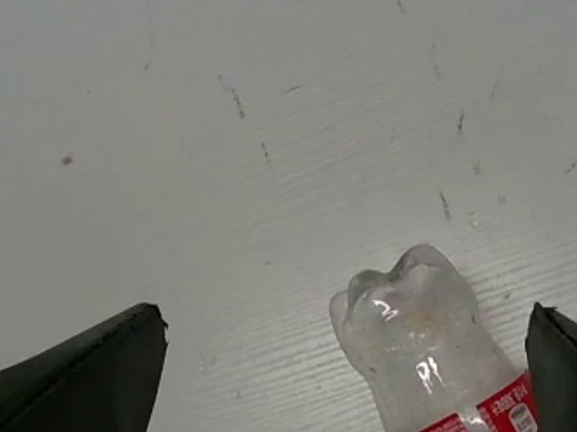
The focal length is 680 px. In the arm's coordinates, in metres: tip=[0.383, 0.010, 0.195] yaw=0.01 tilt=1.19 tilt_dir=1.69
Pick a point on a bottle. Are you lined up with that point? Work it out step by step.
Bottle: pixel (454, 403)
Going straight down, the gripper lands at: (440, 381)
Gap right in the image ≈ 0.006 m
Gap up in the image ≈ -0.009 m
Image right, in the arm's axes = (cos(yaw), sin(yaw)) = (cos(0.01), sin(0.01)) = (1.000, 0.010)
Image up, in the arm's axes = (-sin(yaw), cos(yaw)) = (-0.010, 1.000)
Move = gap right · image right + gap up · image up = 0.006 · (1.000, 0.010) + (-0.009) · (-0.010, 1.000) = (0.006, -0.009) m
Goal = tip + move = (0.383, 0.010) + (0.006, -0.009) = (0.389, 0.001) m
Length of the move = √(0.006² + (-0.009)²) = 0.011 m
Lined up (within 0.02 m)? 0.011 < 0.02, so yes
